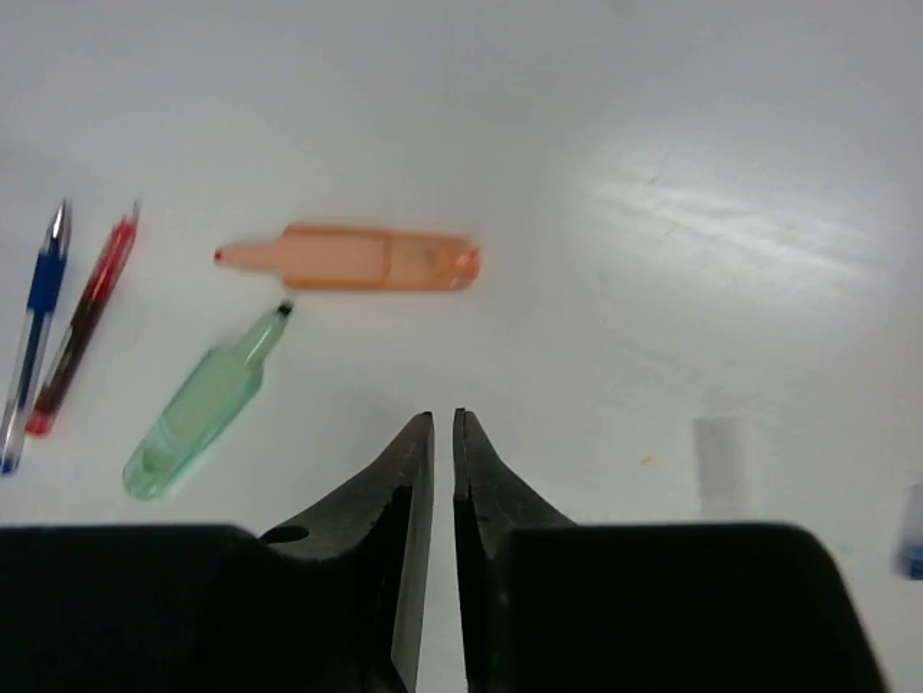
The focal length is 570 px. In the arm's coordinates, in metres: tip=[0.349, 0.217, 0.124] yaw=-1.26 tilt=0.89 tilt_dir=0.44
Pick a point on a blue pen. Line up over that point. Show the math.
Blue pen: at (52, 256)
Spot straight below the gripper: (487, 398)
Error right in the picture: about -0.202 m
Error up in the picture: about 0.066 m
Picture right, in the arm's axes = (cos(yaw), sin(yaw)) = (cos(-1.26), sin(-1.26)) = (0.306, -0.952)
Picture up, in the arm's axes = (-sin(yaw), cos(yaw)) = (0.952, 0.306)
Move = error right * picture right + error up * picture up = -0.202 * (0.306, -0.952) + 0.066 * (0.952, 0.306) = (0.001, 0.212) m
New position = tip + move = (0.349, 0.217) + (0.001, 0.212) = (0.350, 0.429) m
Length of the move = sqrt(0.001^2 + 0.212^2) = 0.212 m
Lined up before moving (within 0.02 m)? 0.212 >= 0.02, so no
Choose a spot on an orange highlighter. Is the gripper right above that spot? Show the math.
Orange highlighter: at (315, 256)
Spot straight below the gripper: (487, 398)
Error right in the picture: about -0.069 m
Error up in the picture: about 0.060 m
Picture right, in the arm's axes = (cos(yaw), sin(yaw)) = (cos(-1.26), sin(-1.26)) = (0.306, -0.952)
Picture up, in the arm's axes = (-sin(yaw), cos(yaw)) = (0.952, 0.306)
Move = error right * picture right + error up * picture up = -0.069 * (0.306, -0.952) + 0.060 * (0.952, 0.306) = (0.036, 0.084) m
New position = tip + move = (0.349, 0.217) + (0.036, 0.084) = (0.385, 0.301) m
Length of the move = sqrt(0.036^2 + 0.084^2) = 0.091 m
Lined up (within 0.02 m)? 0.091 >= 0.02, so no
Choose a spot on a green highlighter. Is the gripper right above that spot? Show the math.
Green highlighter: at (225, 378)
Spot straight below the gripper: (487, 398)
Error right in the picture: about -0.116 m
Error up in the picture: about 0.009 m
Picture right, in the arm's axes = (cos(yaw), sin(yaw)) = (cos(-1.26), sin(-1.26)) = (0.306, -0.952)
Picture up, in the arm's axes = (-sin(yaw), cos(yaw)) = (0.952, 0.306)
Move = error right * picture right + error up * picture up = -0.116 * (0.306, -0.952) + 0.009 * (0.952, 0.306) = (-0.027, 0.113) m
New position = tip + move = (0.349, 0.217) + (-0.027, 0.113) = (0.322, 0.330) m
Length of the move = sqrt((-0.027)^2 + 0.113^2) = 0.116 m
Lined up (within 0.02 m)? 0.116 >= 0.02, so no
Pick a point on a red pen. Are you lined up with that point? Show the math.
Red pen: at (120, 241)
Spot straight below the gripper: (487, 398)
Error right in the picture: about -0.167 m
Error up in the picture: about 0.072 m
Picture right, in the arm's axes = (cos(yaw), sin(yaw)) = (cos(-1.26), sin(-1.26)) = (0.306, -0.952)
Picture up, in the arm's axes = (-sin(yaw), cos(yaw)) = (0.952, 0.306)
Move = error right * picture right + error up * picture up = -0.167 * (0.306, -0.952) + 0.072 * (0.952, 0.306) = (0.017, 0.181) m
New position = tip + move = (0.349, 0.217) + (0.017, 0.181) = (0.366, 0.398) m
Length of the move = sqrt(0.017^2 + 0.181^2) = 0.182 m
Lined up (within 0.02 m)? 0.182 >= 0.02, so no
